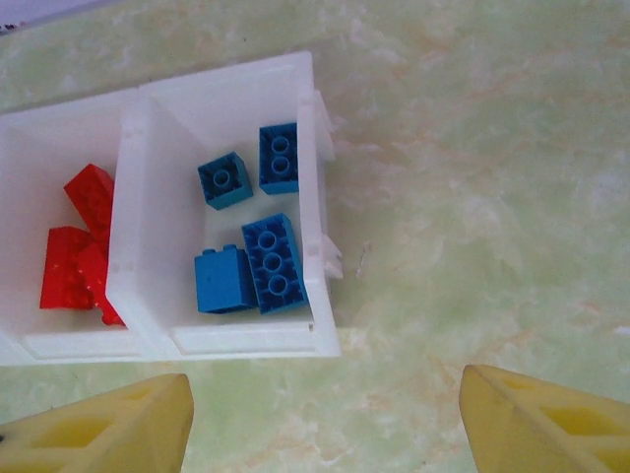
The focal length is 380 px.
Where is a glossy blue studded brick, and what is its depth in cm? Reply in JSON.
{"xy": [226, 290], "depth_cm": 25.4}
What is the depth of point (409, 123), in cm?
29.0
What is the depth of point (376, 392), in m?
0.25
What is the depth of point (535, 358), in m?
0.23
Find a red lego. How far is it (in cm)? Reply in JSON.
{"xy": [64, 291], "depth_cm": 28.9}
